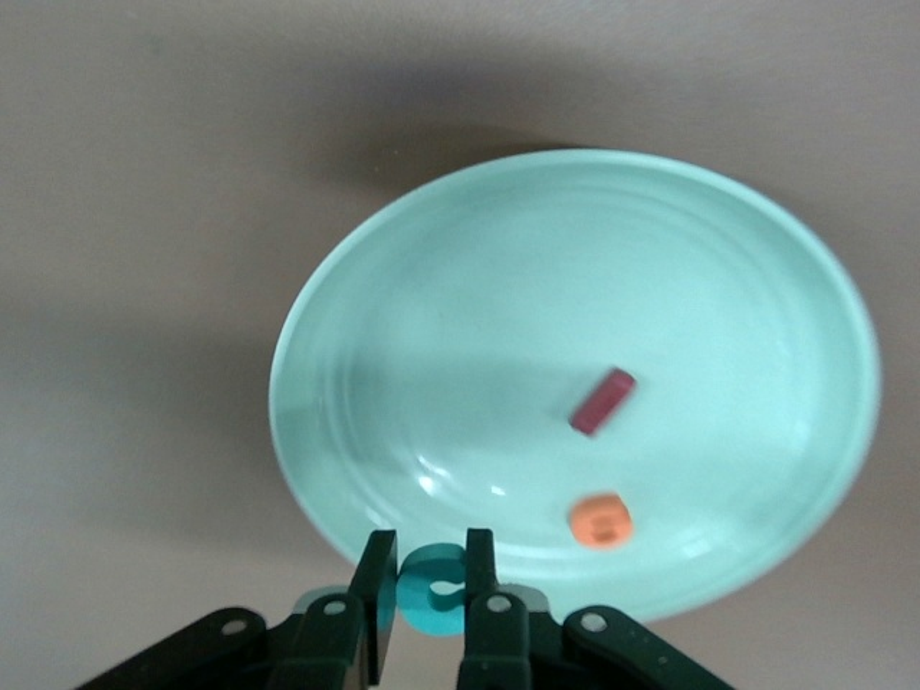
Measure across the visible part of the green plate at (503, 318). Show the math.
Real span ≈ 18.9 cm
Edge pixels: (294, 303), (865, 455)
Span in the image = sqrt((865 - 294)^2 + (455 - 303)^2) = 591 px
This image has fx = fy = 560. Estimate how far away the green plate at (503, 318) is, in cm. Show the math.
Depth = focal length * real span / span in the image = 560 * 18.9 / 591 = 17.9 cm
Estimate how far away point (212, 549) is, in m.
0.266
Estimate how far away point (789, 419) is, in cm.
19.3
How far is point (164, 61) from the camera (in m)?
0.160
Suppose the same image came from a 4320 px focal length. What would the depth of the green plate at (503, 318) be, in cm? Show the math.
Depth = focal length * real span / span in the image = 4320 * 18.9 / 591 = 138.2 cm
